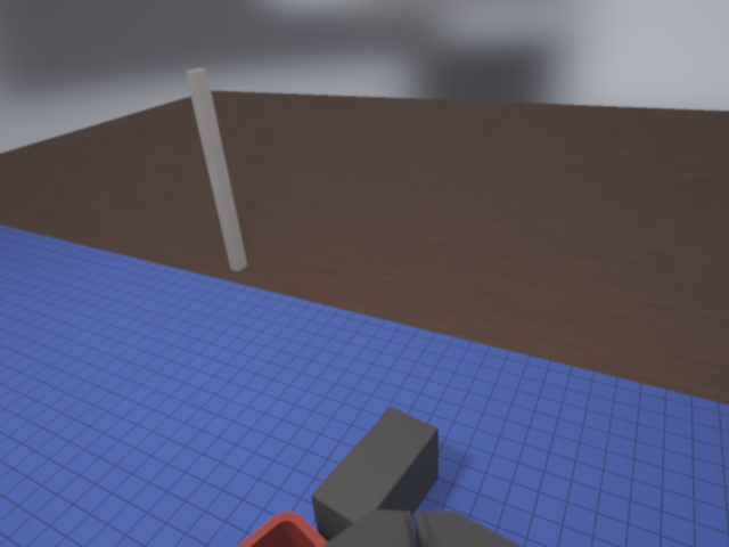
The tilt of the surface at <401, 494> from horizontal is 90 degrees.
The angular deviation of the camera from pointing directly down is 60 degrees.
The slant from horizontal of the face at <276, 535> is 90 degrees.
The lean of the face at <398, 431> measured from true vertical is 90 degrees.
